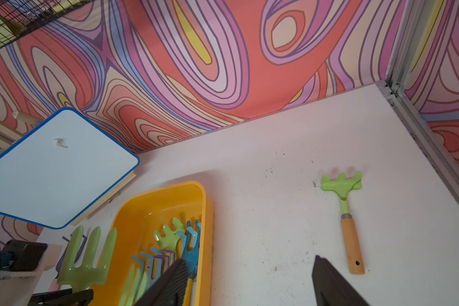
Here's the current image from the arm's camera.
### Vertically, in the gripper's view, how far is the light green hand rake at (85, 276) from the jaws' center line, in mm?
down: 225mm

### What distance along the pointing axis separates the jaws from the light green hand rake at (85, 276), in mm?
144mm

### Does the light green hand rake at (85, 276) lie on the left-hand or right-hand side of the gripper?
left

